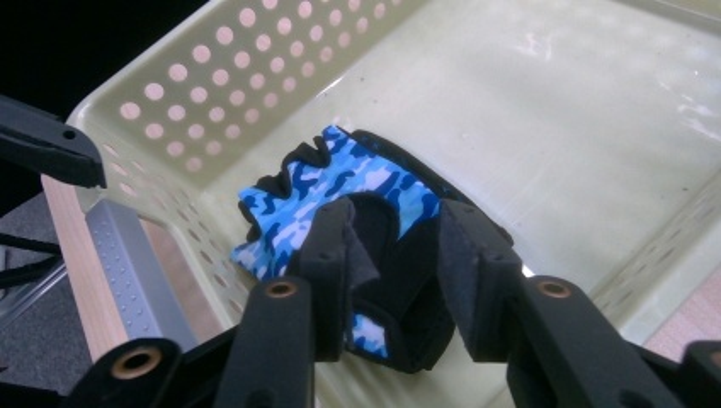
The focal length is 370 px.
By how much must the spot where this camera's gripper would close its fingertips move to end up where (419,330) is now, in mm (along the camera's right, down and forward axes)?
(13, 39, 25)

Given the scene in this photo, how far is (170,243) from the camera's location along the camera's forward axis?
0.228 m

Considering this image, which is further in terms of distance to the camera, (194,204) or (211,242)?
(194,204)

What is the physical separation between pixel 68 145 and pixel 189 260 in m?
0.062

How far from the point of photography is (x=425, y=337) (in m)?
0.136

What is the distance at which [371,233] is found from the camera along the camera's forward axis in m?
0.169

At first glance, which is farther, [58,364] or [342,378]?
[58,364]

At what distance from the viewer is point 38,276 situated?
1074 millimetres

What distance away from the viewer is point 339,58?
0.775 feet

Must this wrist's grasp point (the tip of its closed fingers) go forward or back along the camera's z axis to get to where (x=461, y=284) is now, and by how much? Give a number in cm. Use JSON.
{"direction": "back", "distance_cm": 2.6}

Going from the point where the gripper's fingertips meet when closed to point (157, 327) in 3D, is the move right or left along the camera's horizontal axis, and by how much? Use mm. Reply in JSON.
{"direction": "left", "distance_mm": 68}

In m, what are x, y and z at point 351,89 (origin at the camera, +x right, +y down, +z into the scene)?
(-0.005, -0.074, 0.236)

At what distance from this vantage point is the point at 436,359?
5.43 inches

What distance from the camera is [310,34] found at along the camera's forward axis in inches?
8.46

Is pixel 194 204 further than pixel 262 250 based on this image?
Yes

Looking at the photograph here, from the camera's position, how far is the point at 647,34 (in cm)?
18.9

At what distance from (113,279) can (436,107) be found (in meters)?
0.174

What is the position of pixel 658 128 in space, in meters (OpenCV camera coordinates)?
(0.137, -0.035, 0.167)

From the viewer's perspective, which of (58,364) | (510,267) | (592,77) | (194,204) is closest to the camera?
(510,267)

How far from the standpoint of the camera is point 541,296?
0.069 meters

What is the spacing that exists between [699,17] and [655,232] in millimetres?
119

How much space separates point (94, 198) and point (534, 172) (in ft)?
0.618

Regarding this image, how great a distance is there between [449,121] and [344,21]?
0.295 feet

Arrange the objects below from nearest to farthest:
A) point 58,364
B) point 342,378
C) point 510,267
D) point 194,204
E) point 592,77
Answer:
point 510,267 < point 342,378 < point 592,77 < point 194,204 < point 58,364

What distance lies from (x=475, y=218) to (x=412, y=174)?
0.079m

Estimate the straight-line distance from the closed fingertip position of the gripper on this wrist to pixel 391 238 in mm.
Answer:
50

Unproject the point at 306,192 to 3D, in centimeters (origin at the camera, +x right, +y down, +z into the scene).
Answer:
(-2.6, -0.6, 18.5)
